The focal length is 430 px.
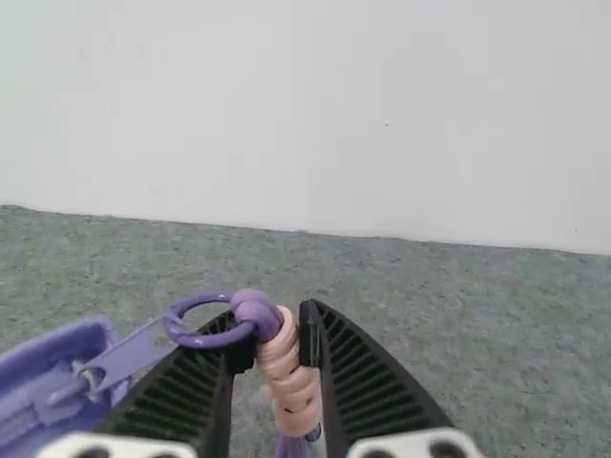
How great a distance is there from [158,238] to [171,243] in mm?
16

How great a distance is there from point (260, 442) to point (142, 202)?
29.2 centimetres

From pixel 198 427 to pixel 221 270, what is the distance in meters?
0.319

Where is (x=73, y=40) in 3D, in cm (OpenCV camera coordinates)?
(-20.6, -16.2, 36.8)

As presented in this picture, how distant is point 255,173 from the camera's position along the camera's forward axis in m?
0.446

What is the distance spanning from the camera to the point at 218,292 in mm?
373

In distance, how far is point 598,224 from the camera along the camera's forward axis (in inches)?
17.95

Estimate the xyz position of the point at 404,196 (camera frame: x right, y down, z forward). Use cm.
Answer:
(9.5, -3.5, 45.4)

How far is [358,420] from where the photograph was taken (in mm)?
83

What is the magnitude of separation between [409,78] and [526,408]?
0.917ft

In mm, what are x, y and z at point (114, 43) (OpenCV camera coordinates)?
(-172, -160, 371)

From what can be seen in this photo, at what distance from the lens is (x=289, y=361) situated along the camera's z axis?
0.122 m

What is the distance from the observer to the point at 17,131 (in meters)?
0.410

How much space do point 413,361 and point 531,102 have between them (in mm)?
253

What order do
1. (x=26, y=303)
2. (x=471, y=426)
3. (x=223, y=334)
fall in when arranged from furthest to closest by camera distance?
(x=26, y=303)
(x=471, y=426)
(x=223, y=334)

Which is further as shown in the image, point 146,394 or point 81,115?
point 81,115

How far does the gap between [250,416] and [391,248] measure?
222mm

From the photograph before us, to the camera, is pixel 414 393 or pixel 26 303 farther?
pixel 26 303

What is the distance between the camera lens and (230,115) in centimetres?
41.0

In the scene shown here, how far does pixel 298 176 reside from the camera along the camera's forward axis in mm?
449

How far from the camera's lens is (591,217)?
45.0cm

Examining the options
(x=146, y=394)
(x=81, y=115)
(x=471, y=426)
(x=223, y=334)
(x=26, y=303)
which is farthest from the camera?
(x=81, y=115)

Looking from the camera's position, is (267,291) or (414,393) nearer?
(414,393)
